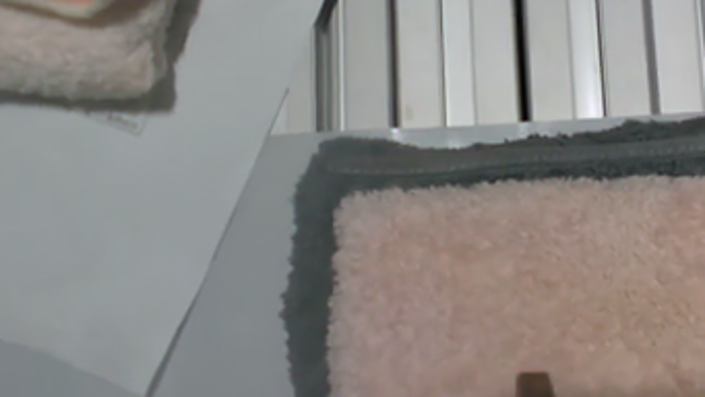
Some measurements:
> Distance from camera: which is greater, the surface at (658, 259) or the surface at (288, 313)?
the surface at (288, 313)
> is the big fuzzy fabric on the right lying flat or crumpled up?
lying flat
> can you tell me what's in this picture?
a fuzzy pink cloth sits on top of a dark grey one on a pale surface, with part of another light, fluffy cloth at the top left and a row of whitish vertical slats behind.
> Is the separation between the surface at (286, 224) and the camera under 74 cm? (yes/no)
yes
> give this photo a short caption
fluffy cloths on a pale surface
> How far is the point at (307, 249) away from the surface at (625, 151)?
9.5 cm
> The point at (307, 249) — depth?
26.2 cm
